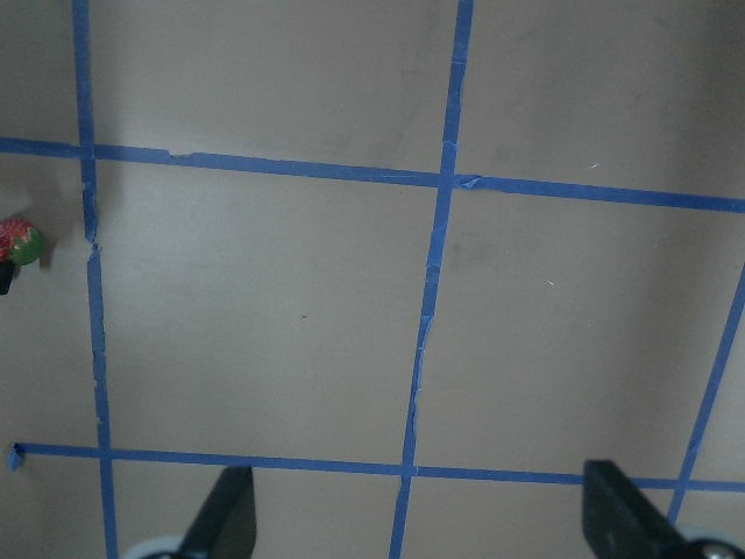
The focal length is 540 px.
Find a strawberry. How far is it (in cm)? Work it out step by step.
Pixel: (21, 241)
Opposite edges: (22, 219), (22, 264)
Size in pixels = 264 - 219 = 45 px
True size: about 3.0 cm
Distance from the camera = focal length * true size / size in pixels = 540 * 3.0 / 45 = 36.0 cm
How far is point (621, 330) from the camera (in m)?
0.413
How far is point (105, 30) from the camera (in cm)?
33.9
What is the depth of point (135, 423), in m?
0.423
